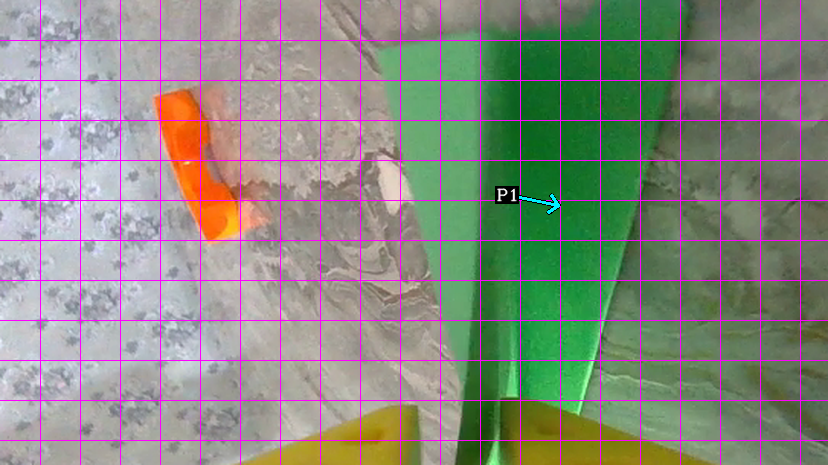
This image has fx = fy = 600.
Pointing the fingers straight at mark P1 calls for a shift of 0.019 m right and 0.024 m up.
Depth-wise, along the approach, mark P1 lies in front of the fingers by 0.032 m.
